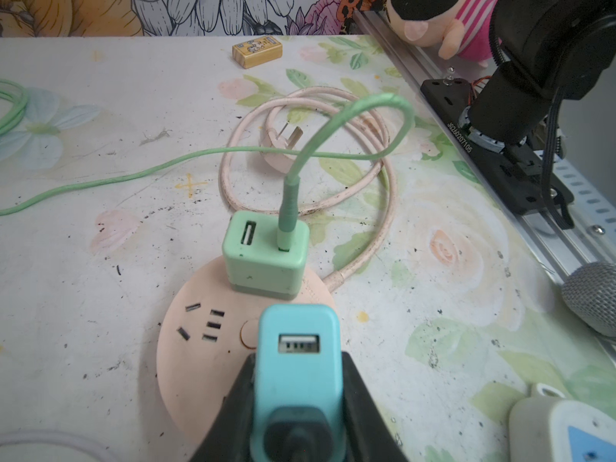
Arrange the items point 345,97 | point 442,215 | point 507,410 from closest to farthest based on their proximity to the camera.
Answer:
point 507,410
point 442,215
point 345,97

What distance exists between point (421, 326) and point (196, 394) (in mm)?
149

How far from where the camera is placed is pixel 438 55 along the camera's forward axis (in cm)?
37.0

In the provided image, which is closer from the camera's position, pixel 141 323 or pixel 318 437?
pixel 318 437

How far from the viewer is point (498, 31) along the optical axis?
0.737 ft

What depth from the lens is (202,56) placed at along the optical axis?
1.053 ft

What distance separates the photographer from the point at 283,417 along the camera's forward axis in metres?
0.071

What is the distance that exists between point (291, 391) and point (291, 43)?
16.32 inches

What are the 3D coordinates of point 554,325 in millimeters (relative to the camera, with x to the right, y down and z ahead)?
(185, 66, 205)

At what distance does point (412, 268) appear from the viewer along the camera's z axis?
0.696ft

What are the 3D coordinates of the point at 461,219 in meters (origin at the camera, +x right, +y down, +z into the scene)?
(0.141, -0.011, 0.245)

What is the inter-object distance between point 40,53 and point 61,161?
0.597ft

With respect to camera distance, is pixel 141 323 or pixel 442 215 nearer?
pixel 141 323

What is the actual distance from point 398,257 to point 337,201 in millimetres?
66

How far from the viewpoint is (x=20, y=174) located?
206 mm

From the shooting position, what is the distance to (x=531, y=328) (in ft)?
0.660

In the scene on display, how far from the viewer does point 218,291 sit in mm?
153
